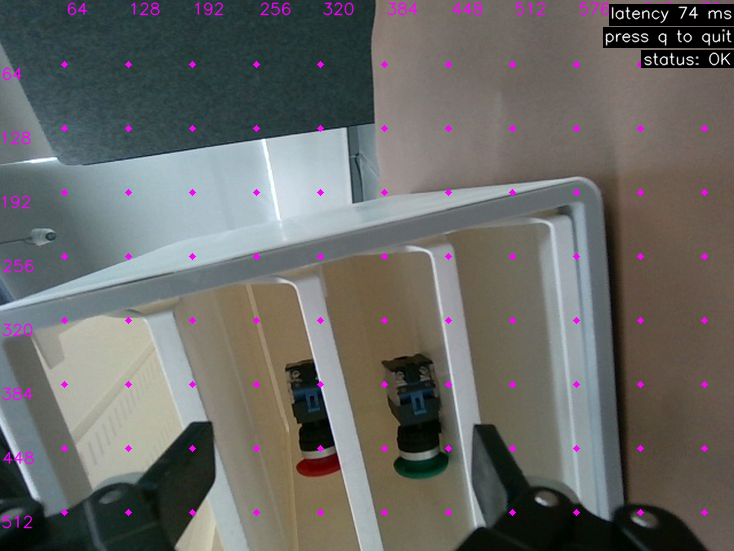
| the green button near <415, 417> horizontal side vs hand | right |
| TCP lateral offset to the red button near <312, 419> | left by 3.0 centimeters |
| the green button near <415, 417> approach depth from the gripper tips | 12.9 centimeters |
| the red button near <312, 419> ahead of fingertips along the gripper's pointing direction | 13.9 centimeters |
